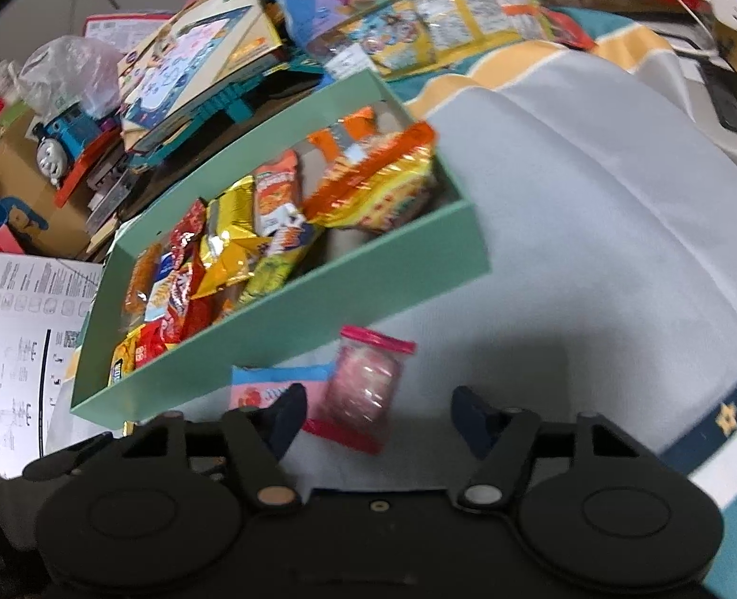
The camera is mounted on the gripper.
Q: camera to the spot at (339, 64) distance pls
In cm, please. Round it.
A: 38 cm.
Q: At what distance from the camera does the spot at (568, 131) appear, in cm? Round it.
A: 22 cm.
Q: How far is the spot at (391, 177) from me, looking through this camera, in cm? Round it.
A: 18 cm.
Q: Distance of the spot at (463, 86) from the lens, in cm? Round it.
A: 29 cm.
